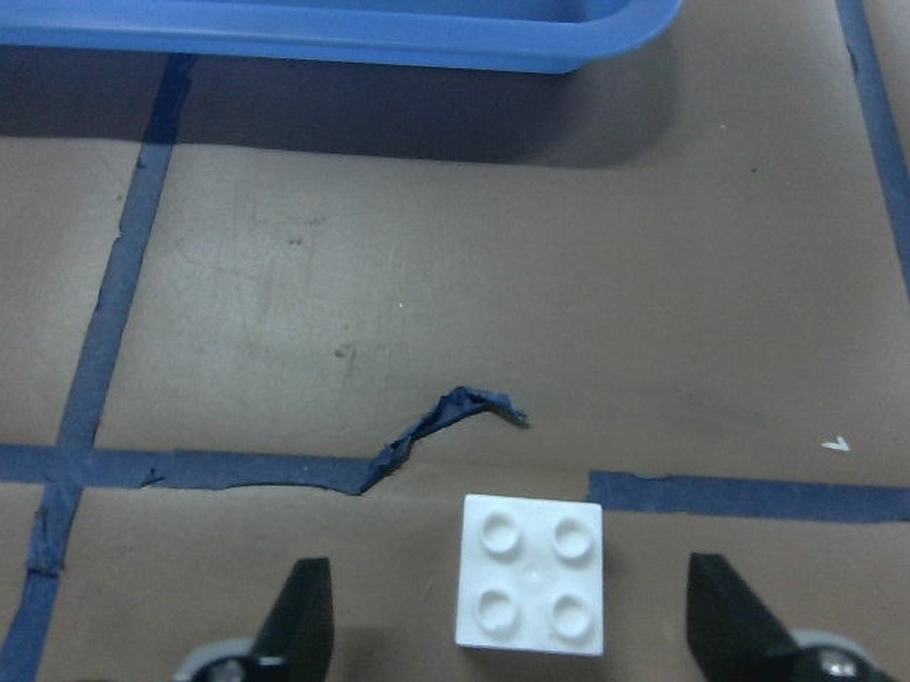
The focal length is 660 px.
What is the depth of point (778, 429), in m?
0.181
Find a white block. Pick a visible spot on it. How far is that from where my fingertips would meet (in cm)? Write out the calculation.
Where the fingertips would meet: at (506, 579), depth ~ 16.0 cm
White block: at (532, 553), depth ~ 14.9 cm
Forward = object depth - fingertip depth = 14.9 - 16.0 = -1.1 cm
Right of the fingertips ~ 0.5 cm
Down from the fingertips ~ -1.0 cm
Straight-line distance = sqrt(forward**2 + right**2 + down**2) = sqrt((-1.1)**2 + 0.5**2 + (-1.0)**2) = 1.6 cm
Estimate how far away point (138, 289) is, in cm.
19.4
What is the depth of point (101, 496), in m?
0.171
